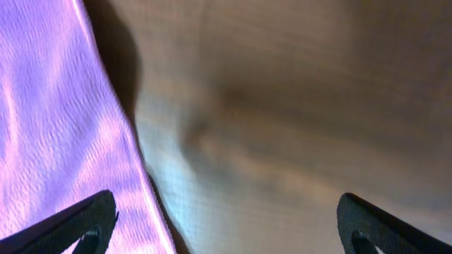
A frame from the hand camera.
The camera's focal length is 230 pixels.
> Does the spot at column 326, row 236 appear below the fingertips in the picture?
yes
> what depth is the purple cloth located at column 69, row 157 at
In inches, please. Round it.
6
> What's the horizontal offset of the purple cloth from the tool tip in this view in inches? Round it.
left by 4
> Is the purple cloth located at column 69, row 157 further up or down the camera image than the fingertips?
up
